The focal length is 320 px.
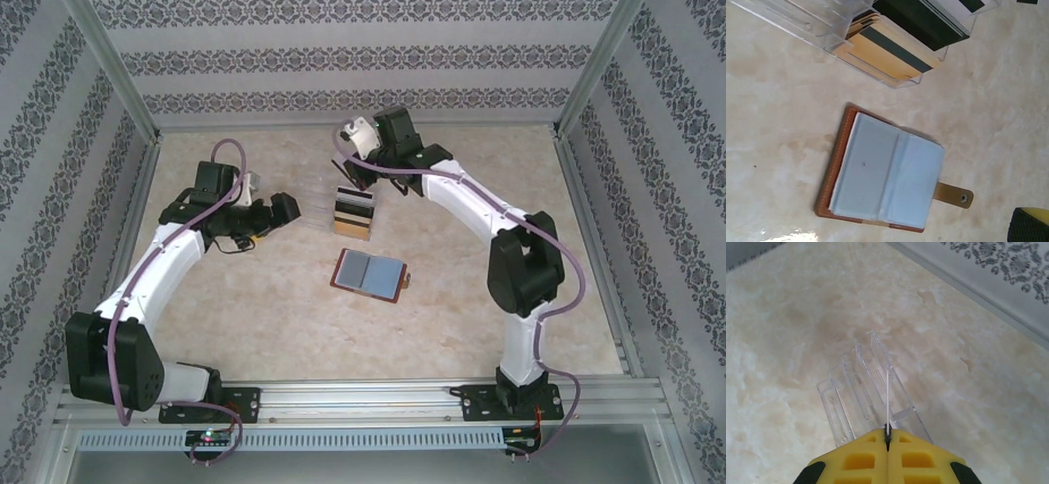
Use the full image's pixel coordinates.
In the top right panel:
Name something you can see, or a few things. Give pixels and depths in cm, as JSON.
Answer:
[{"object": "stored cards", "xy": [910, 22], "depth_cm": 25.7}]

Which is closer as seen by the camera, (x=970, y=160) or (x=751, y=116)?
(x=751, y=116)

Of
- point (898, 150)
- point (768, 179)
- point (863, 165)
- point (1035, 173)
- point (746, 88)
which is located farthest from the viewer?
point (1035, 173)

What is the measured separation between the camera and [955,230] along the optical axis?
443 millimetres

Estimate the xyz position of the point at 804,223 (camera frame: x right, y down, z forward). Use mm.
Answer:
(-73, 90, 275)

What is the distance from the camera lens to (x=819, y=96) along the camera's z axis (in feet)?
0.895

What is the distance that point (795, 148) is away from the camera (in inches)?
10.28

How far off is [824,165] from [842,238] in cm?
7.8

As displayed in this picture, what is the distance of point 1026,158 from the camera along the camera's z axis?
1.893 ft

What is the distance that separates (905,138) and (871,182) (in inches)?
2.40

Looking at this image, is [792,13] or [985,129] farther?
[985,129]

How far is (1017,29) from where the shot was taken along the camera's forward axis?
0.516 metres

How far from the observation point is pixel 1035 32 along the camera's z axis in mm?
564

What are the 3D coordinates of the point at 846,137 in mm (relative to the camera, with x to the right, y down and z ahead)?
(-38, 15, 291)

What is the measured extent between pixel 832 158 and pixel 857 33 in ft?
0.375

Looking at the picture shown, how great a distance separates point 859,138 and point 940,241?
209 millimetres

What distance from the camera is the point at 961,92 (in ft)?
1.385

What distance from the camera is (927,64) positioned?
0.295 meters
